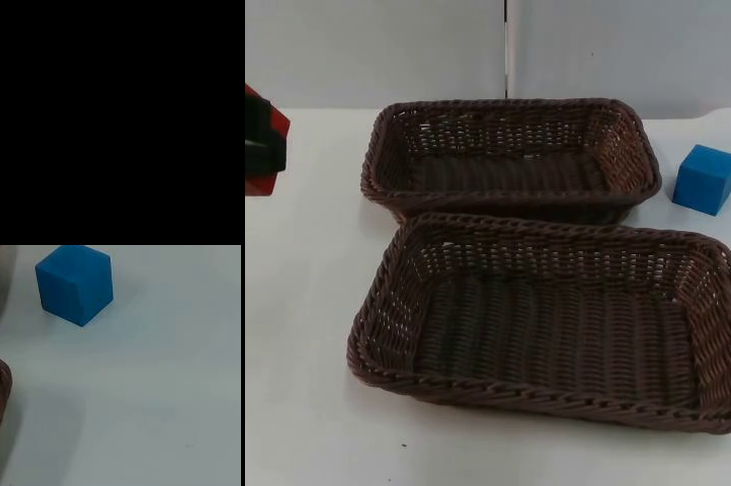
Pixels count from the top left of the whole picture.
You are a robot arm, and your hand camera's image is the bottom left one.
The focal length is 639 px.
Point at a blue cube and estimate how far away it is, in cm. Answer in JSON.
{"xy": [74, 282], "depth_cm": 55.2}
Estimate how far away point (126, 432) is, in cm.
50.2
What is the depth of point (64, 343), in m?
0.573
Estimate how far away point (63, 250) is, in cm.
58.0
